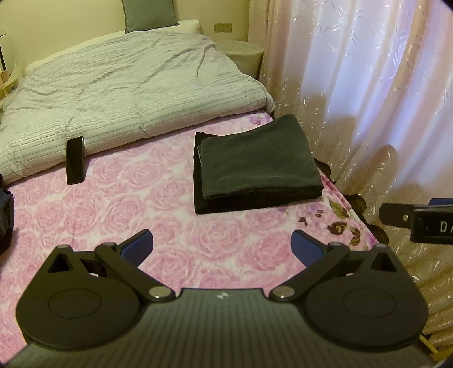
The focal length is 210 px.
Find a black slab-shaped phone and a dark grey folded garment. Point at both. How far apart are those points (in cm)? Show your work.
Black slab-shaped phone: pixel (75, 160), depth: about 61.5 cm
Dark grey folded garment: pixel (258, 161), depth: about 56.8 cm
Gap in the image plane: about 61.5 cm
Depth gap = 61.5 - 56.8 = 4.7 cm
Straight-line distance = sqrt(gap in the image plane^2 + depth gap^2) = sqrt(61.5^2 + 4.7^2) = 61.7 cm
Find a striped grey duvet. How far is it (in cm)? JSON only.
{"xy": [113, 93], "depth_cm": 84.8}
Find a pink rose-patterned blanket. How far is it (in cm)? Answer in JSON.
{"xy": [119, 215], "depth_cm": 55.6}
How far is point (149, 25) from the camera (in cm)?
124.1
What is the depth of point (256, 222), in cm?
53.9
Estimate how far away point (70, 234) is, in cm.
49.8
